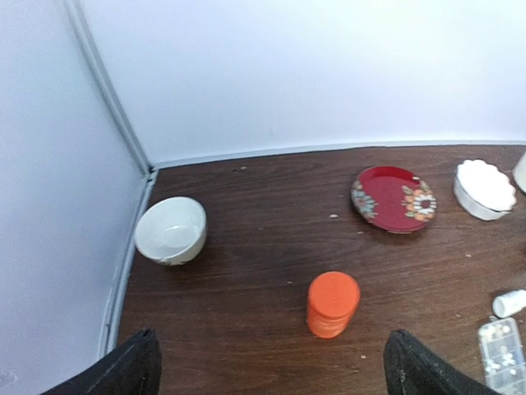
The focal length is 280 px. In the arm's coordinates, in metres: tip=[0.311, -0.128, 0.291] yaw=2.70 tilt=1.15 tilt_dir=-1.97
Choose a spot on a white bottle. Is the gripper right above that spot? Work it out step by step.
White bottle: at (503, 304)
Going straight down, the gripper lands at: (289, 389)
Offset right in the picture ≈ 0.328 m
Offset up in the picture ≈ 0.067 m
Picture right, in the arm's axes = (cos(yaw), sin(yaw)) = (cos(2.70), sin(2.70)) = (-0.904, 0.427)
Picture up, in the arm's axes = (-sin(yaw), cos(yaw)) = (-0.427, -0.904)
Move = offset right × picture right + offset up × picture up = 0.328 × (-0.904, 0.427) + 0.067 × (-0.427, -0.904) = (-0.325, 0.079) m
Target = tip + move = (0.311, -0.128) + (-0.325, 0.079) = (-0.014, -0.049) m
Length of the move = √((-0.325)² + 0.079²) = 0.334 m
Lined up (within 0.02 m)? 0.334 ≥ 0.02, so no
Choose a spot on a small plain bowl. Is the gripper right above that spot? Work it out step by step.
Small plain bowl: at (170, 230)
Going straight down, the gripper lands at: (289, 389)
Offset right in the picture ≈ -0.191 m
Offset up in the picture ≈ 0.236 m
Picture right, in the arm's axes = (cos(yaw), sin(yaw)) = (cos(2.70), sin(2.70)) = (-0.904, 0.427)
Picture up, in the arm's axes = (-sin(yaw), cos(yaw)) = (-0.427, -0.904)
Move = offset right × picture right + offset up × picture up = -0.191 × (-0.904, 0.427) + 0.236 × (-0.427, -0.904) = (0.072, -0.295) m
Target = tip + move = (0.311, -0.128) + (0.072, -0.295) = (0.383, -0.423) m
Length of the move = √(0.072² + (-0.295)²) = 0.304 m
Lined up (within 0.02 m)? 0.304 ≥ 0.02, so no
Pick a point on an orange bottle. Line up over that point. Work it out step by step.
Orange bottle: at (333, 300)
Going straight down, the gripper lands at: (289, 389)
Offset right in the picture ≈ 0.049 m
Offset up in the picture ≈ 0.083 m
Picture right, in the arm's axes = (cos(yaw), sin(yaw)) = (cos(2.70), sin(2.70)) = (-0.904, 0.427)
Picture up, in the arm's axes = (-sin(yaw), cos(yaw)) = (-0.427, -0.904)
Move = offset right × picture right + offset up × picture up = 0.049 × (-0.904, 0.427) + 0.083 × (-0.427, -0.904) = (-0.080, -0.054) m
Target = tip + move = (0.311, -0.128) + (-0.080, -0.054) = (0.231, -0.182) m
Length of the move = √((-0.080)² + (-0.054)²) = 0.097 m
Already lined up (within 0.02 m)? 0.097 ≥ 0.02, so no
